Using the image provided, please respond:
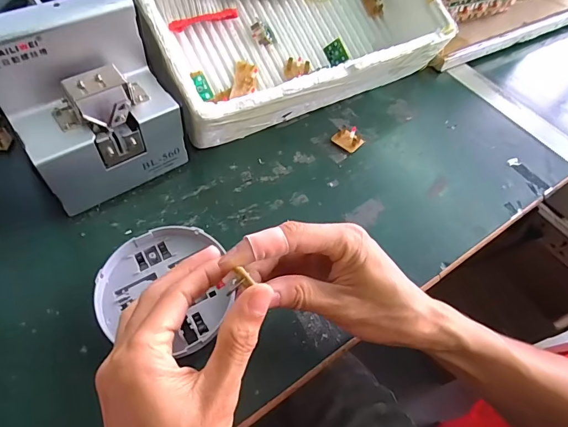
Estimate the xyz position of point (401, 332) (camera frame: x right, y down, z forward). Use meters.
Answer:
(0.076, 0.077, 0.251)

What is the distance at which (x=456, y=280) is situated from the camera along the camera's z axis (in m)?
0.84

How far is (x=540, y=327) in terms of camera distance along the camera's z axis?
2.330ft

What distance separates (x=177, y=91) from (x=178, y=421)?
26.4cm

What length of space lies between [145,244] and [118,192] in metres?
0.07

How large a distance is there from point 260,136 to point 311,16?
0.567 feet

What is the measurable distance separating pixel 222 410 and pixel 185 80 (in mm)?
275

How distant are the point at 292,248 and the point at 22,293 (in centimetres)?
23.6

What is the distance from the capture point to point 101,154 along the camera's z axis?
322 millimetres

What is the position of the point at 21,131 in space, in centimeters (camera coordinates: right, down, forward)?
(-20.5, -6.4, 30.4)

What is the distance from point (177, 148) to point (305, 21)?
0.781 feet

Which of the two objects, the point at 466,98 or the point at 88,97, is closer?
the point at 88,97

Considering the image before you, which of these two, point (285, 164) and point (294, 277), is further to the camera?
point (285, 164)

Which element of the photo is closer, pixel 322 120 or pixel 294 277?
pixel 294 277

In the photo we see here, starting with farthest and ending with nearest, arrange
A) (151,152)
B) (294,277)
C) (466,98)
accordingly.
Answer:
(466,98), (151,152), (294,277)

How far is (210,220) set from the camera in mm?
368

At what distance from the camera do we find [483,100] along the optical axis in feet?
1.63

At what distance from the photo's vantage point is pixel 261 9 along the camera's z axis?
1.509ft

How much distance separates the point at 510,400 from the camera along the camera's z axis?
11.39 inches

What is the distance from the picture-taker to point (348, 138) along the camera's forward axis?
16.95 inches

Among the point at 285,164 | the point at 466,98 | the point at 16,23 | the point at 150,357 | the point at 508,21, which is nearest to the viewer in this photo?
the point at 150,357

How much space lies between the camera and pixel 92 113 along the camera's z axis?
30.7cm

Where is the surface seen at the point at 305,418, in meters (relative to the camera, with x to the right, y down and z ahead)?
(0.029, 0.272, 0.518)
